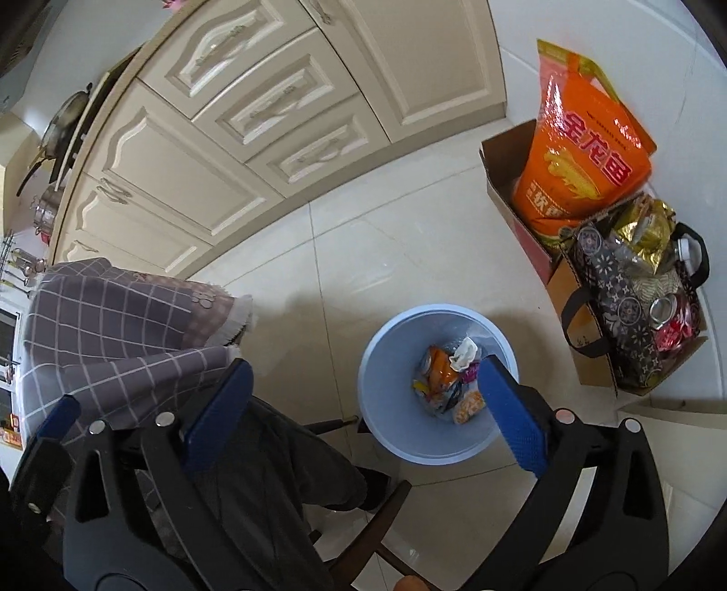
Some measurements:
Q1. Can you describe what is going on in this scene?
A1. A gripper with blue pads on its jaws is held over a tiled kitchen floor, with a round bin holding some trash between its jaws. Cream cabinets run along the far side, and a large orange bag and a patterned bag sit in boxes by the wall on the right. On the left, someone wearing dark trousers is partly in view beside a grey checked cloth.

Q2. I want the depth gap: how far behind the spot at x=395, y=46 is the spot at x=423, y=94? Use inches. Just the number.
A2. 5.8

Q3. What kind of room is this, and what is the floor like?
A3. A kitchen with a shiny, pale tiled floor.

Q4. is the camera less than 9 inches away from the orange bag @ x=577, y=150
Yes or no?
A4. no

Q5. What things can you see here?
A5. I can see a round bin with trash in it, cream cabinets, an orange bag, a dark patterned bag, cardboard boxes, a grey checked cloth, a pan, part of a person, and a black gripper with blue pads.

Q6. What's the depth of the light blue bin @ x=377, y=400 in this frame? Use inches. Just the number.
A6. 17.6

